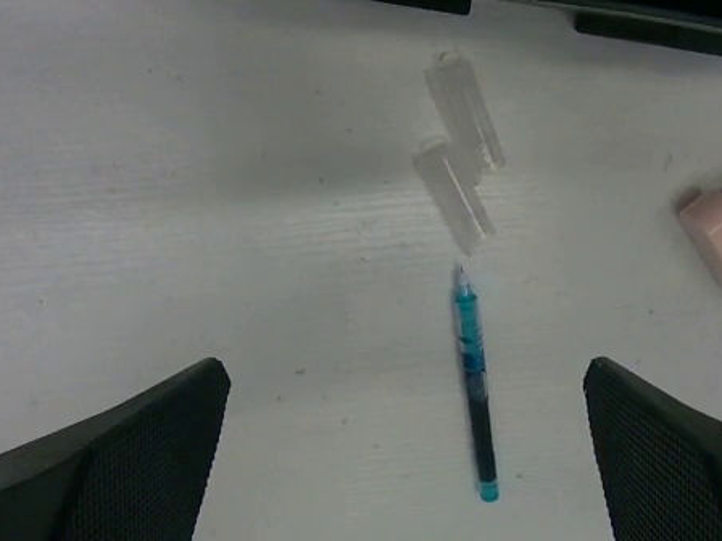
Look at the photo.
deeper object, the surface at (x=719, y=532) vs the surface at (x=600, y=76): the surface at (x=600, y=76)
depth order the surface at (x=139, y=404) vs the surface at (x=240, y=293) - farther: the surface at (x=240, y=293)
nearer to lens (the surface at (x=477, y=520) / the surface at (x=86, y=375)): the surface at (x=86, y=375)
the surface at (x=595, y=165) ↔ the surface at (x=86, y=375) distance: 8.4 inches
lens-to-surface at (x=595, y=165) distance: 9.4 inches
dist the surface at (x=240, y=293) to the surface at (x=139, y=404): 5.1 inches
